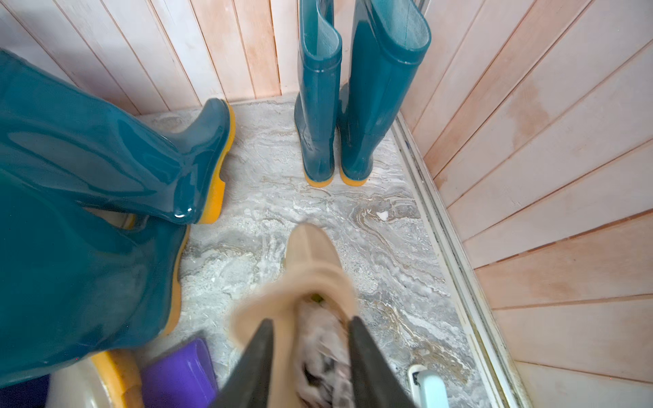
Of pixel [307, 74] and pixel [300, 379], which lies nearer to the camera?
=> pixel [300, 379]
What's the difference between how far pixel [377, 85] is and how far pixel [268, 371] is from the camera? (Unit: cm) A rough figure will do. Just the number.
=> 18
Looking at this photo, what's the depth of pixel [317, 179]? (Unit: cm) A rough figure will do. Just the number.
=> 42
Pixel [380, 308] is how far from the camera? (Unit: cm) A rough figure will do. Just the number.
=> 36
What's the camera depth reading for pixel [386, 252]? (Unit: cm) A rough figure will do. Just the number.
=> 40
